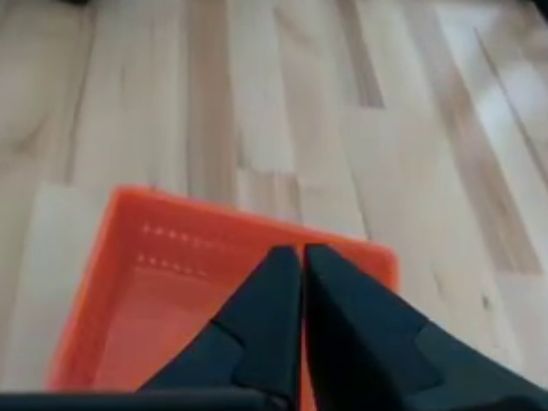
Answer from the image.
[request] Is the spot at (191, 163) or the spot at (198, 381) the nearer one?
[reply] The spot at (198, 381), it seems.
[request] From the camera, how far is the spot at (108, 155), in millimeters?
[reply] 414 mm or so.
[request] does the camera sit more than 800 mm from the spot at (490, 72)
(yes/no)
[reply] No.
